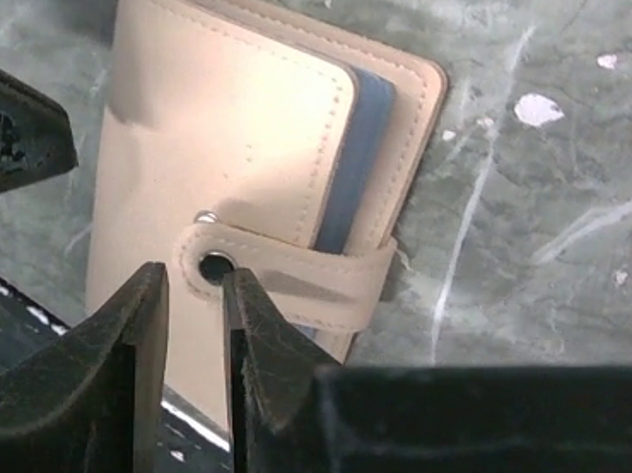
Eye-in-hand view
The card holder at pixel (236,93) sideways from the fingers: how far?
Right: 0.6 centimetres
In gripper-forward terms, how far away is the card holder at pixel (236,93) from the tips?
2.8 centimetres
